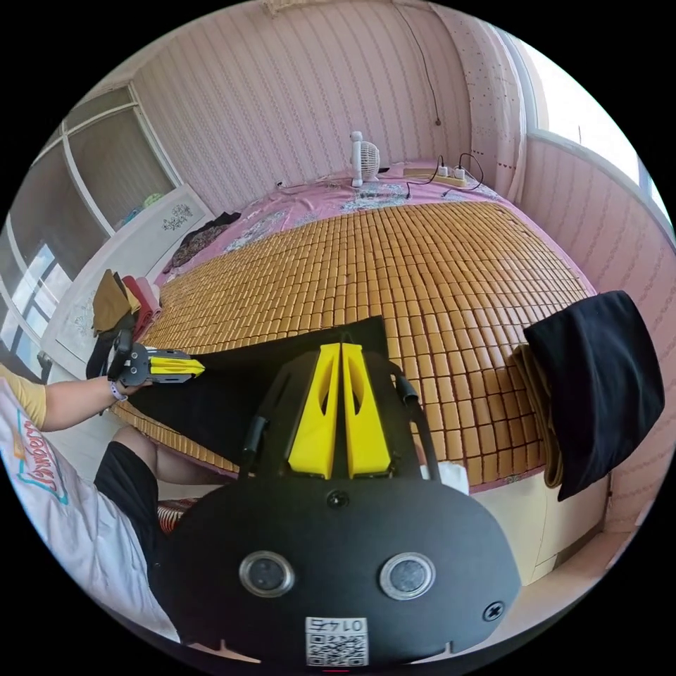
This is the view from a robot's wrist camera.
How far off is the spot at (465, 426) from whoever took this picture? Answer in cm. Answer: 20.0 cm
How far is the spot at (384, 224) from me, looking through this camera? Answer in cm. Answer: 49.6 cm
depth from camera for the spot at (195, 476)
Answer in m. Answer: 0.482 m
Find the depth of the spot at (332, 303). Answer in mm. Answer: 371 mm
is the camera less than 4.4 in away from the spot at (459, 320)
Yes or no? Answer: no
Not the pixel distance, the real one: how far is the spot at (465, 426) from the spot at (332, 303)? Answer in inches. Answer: 11.7 in
